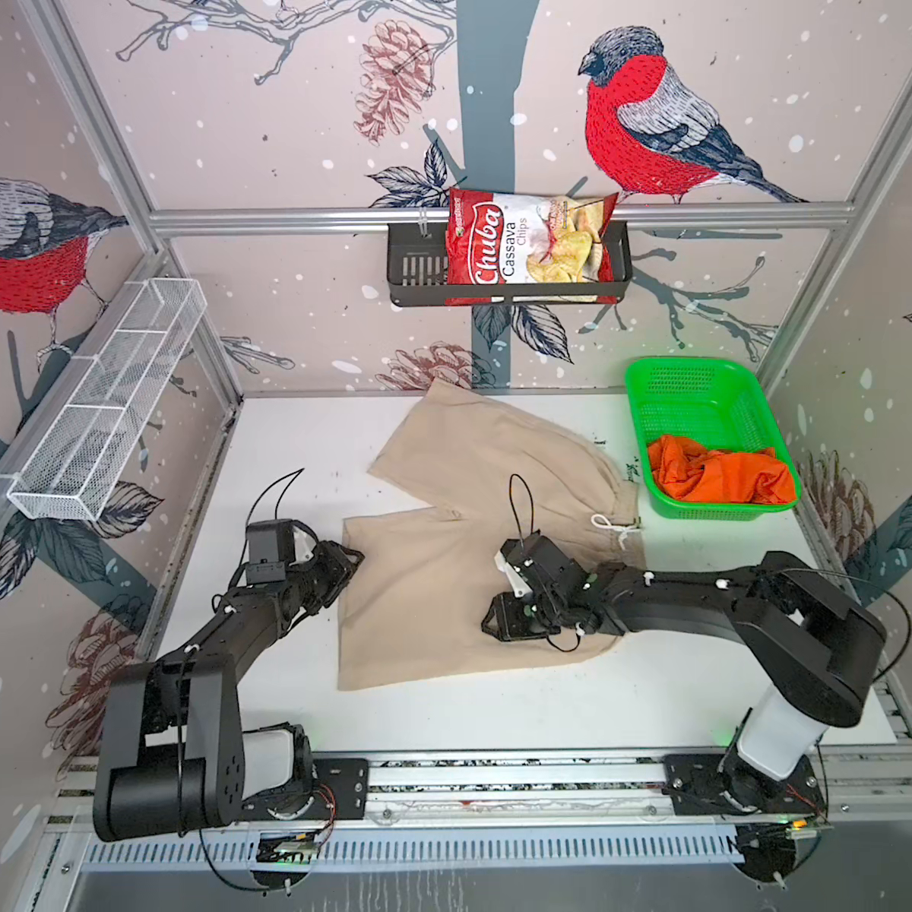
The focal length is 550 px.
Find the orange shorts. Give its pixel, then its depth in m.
(682, 468), 0.969 m
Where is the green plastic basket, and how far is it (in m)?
(714, 404), 1.194 m
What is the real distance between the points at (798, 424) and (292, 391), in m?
1.10
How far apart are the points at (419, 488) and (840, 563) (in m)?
0.79
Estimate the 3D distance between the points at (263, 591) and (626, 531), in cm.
58.8
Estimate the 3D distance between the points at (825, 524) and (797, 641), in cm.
71.5
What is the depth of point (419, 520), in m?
1.03
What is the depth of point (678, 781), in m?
0.74
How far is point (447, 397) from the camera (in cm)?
123.7
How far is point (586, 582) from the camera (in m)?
0.69
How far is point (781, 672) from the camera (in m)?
0.47
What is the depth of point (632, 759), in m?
0.78
